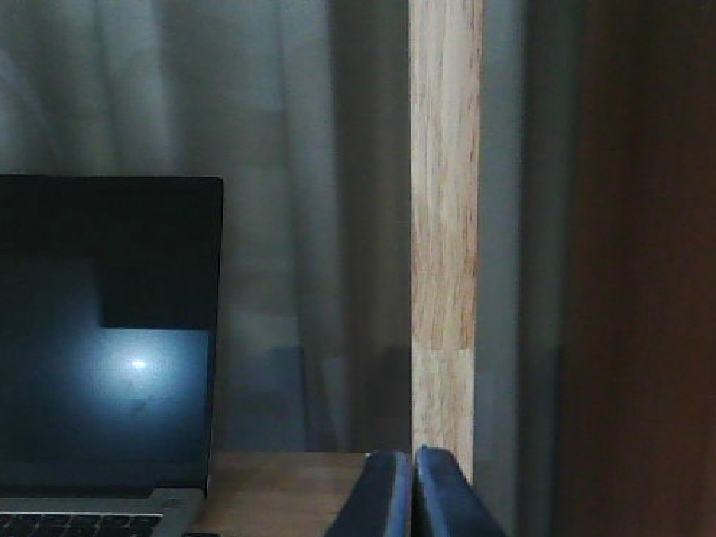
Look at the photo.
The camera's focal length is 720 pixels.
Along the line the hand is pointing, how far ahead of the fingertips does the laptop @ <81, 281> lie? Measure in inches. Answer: Around 15 inches
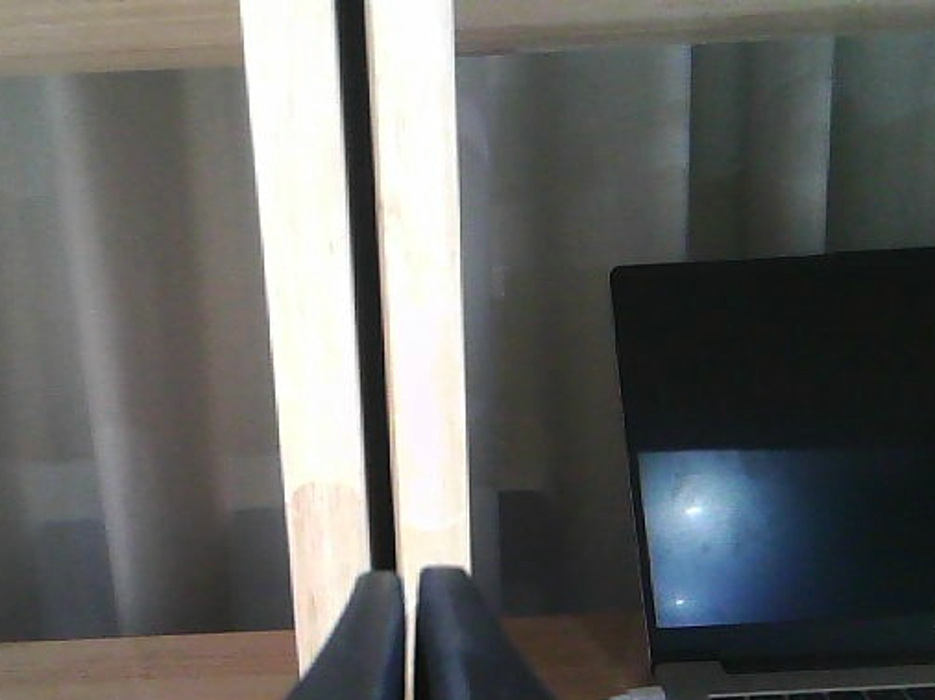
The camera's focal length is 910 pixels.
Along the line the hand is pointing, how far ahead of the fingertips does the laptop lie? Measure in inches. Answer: Around 13 inches
